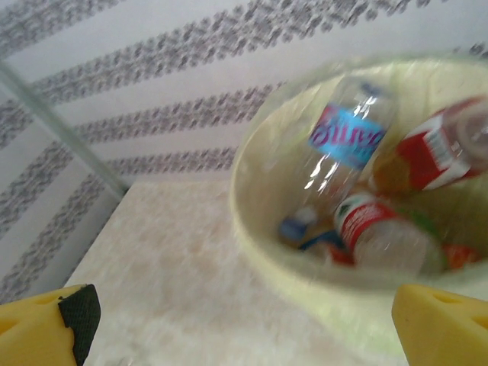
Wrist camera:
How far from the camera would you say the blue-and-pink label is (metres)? roughly 0.302m
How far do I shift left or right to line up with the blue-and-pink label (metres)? right: 0.105m
